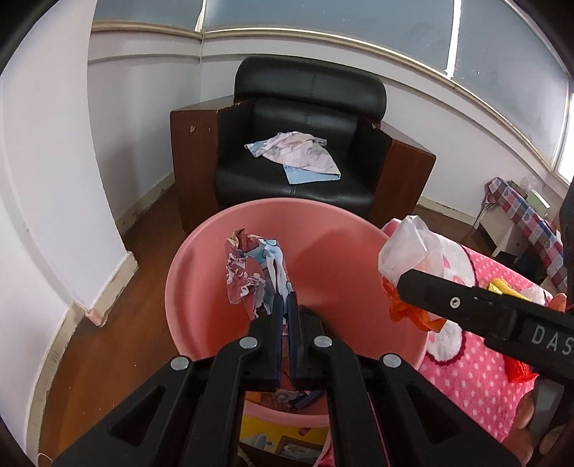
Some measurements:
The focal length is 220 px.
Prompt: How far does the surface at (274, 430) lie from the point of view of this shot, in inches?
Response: 9.5 in

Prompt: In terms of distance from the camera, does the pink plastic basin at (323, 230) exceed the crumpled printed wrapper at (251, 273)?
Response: Yes

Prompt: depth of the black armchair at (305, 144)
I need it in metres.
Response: 0.811 m

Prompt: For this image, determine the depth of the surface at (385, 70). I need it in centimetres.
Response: 88.9 cm

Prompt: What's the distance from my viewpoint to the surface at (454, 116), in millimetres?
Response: 966 mm

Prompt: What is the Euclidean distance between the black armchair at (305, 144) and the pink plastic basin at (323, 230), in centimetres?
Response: 67.3 cm

